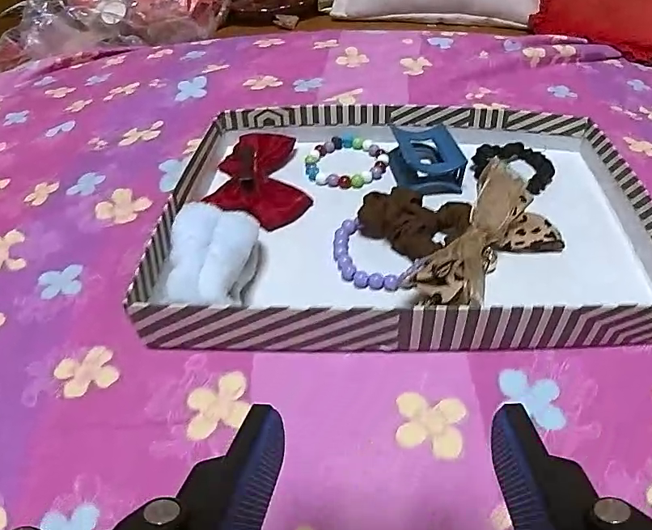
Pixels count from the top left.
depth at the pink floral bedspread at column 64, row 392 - 25.5 cm
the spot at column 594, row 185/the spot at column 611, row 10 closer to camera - the spot at column 594, row 185
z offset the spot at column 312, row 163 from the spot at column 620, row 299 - 11.1 cm
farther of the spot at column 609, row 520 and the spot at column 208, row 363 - the spot at column 208, row 363
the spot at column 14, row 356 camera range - 27.6 cm
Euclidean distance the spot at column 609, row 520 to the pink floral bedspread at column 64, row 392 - 27.8 cm
